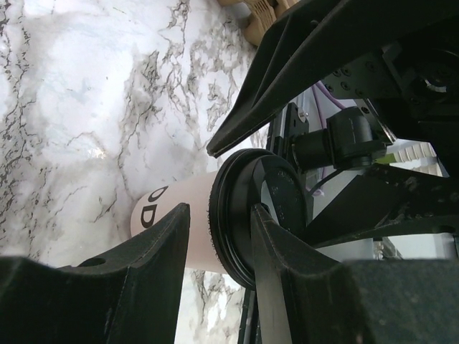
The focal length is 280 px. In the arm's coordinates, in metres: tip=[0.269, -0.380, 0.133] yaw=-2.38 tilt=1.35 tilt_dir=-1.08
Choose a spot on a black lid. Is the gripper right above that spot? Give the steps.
Black lid: at (254, 177)
Going straight down, the gripper lands at: (112, 232)
Error right in the image ~ 0.019 m
Error up in the image ~ 0.022 m
Image right, in the arm's axes = (cos(yaw), sin(yaw)) = (cos(-2.38), sin(-2.38)) = (-0.724, -0.690)
Image up, in the arm's axes = (-sin(yaw), cos(yaw)) = (0.690, -0.724)
Move = error right * image right + error up * image up = 0.019 * (-0.724, -0.690) + 0.022 * (0.690, -0.724) = (0.001, -0.029) m
Goal = tip + move = (0.269, -0.380) + (0.001, -0.029) = (0.270, -0.409) m
Distance to move = sqrt(0.001**2 + (-0.029)**2) = 0.029 m
Lined up (within 0.02 m)? 0.029 >= 0.02, so no
